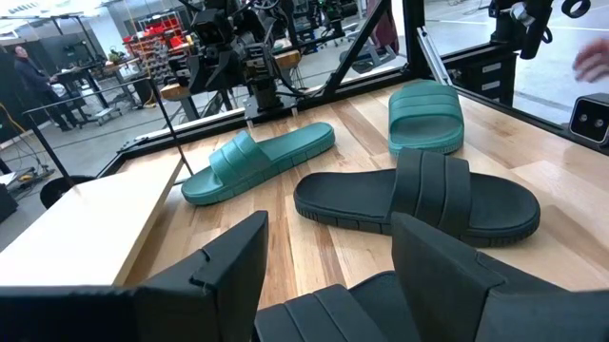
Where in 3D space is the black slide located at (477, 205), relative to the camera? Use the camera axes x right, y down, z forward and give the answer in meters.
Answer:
(0.164, 0.031, 0.294)
